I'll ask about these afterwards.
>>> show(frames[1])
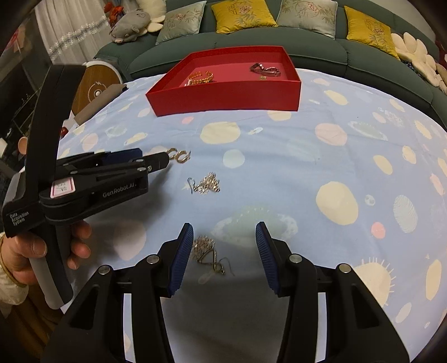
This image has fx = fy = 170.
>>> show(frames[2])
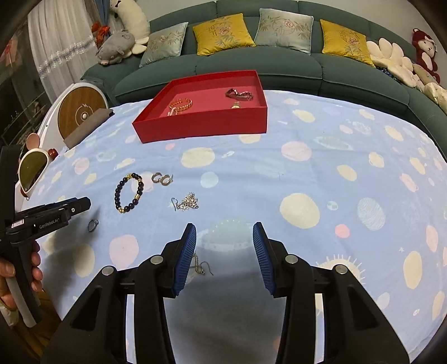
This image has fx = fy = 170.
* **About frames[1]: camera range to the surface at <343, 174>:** 15.4 cm
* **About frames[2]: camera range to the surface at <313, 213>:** 17.3 cm
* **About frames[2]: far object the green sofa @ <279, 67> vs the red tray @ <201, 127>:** the green sofa
